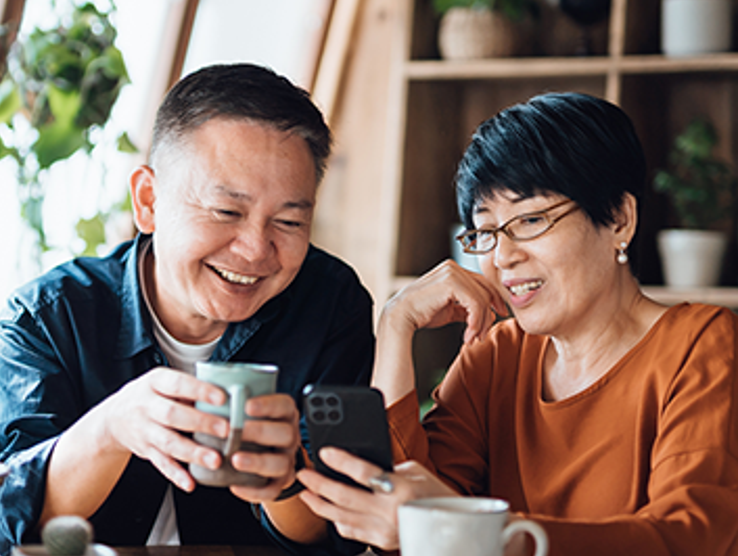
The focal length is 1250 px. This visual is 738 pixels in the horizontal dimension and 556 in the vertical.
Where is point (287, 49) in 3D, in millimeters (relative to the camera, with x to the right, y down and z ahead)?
(-270, -761, 4105)

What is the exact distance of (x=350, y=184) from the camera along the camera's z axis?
410cm

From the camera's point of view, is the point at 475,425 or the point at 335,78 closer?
the point at 475,425

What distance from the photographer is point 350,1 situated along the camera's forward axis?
13.4ft

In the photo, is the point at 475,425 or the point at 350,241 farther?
the point at 350,241

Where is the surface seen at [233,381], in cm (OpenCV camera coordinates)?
(-13, 10, 121)

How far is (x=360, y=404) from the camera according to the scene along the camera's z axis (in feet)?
4.18

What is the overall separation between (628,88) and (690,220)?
40 centimetres

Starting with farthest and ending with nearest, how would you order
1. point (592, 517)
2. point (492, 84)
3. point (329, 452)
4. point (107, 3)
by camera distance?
1. point (492, 84)
2. point (107, 3)
3. point (592, 517)
4. point (329, 452)

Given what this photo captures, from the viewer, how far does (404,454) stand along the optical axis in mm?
1624

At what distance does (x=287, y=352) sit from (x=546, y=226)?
0.40 metres

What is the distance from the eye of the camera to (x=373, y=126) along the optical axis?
4078 mm

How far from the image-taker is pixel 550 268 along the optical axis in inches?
65.6

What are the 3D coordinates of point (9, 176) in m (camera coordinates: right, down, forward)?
(-0.97, -0.27, 3.29)

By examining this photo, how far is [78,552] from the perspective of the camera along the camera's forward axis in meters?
1.10

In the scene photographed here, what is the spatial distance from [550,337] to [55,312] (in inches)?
27.6

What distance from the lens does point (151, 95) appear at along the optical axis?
3.70 m

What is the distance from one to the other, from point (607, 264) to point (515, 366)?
211 mm

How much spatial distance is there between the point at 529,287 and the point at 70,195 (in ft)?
6.37

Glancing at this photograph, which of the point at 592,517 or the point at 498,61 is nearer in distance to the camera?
the point at 592,517

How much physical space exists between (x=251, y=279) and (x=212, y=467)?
1.47 ft

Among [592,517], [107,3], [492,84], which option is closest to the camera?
[592,517]

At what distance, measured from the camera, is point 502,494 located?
1725 millimetres
